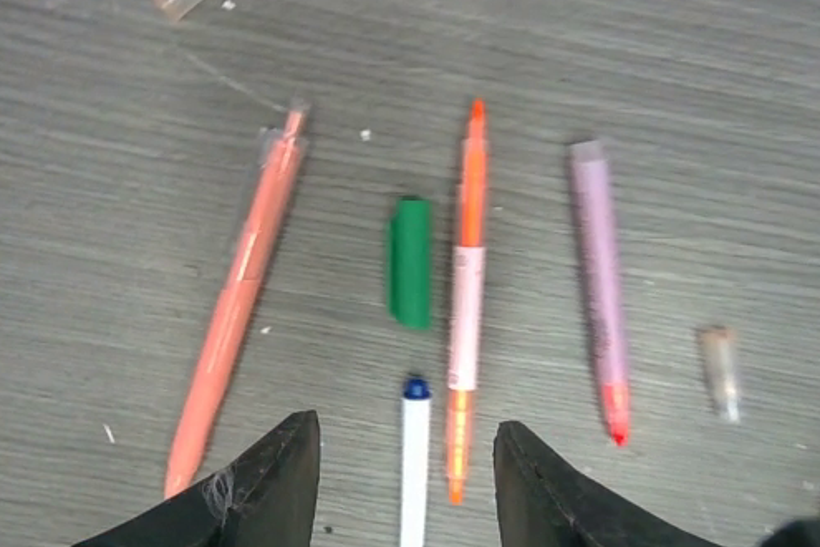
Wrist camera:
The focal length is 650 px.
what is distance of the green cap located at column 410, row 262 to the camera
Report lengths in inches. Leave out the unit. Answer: 8.2
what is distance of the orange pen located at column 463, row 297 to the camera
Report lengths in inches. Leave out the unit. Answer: 8.4
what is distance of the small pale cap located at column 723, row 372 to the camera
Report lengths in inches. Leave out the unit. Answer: 8.8
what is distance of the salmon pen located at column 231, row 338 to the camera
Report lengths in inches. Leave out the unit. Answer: 8.4
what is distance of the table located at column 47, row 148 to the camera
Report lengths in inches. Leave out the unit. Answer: 8.1
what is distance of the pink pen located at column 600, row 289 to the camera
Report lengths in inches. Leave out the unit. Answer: 8.3
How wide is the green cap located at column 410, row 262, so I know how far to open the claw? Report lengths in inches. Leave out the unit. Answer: 0.6
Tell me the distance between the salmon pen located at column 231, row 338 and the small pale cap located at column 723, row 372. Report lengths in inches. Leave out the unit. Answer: 6.6
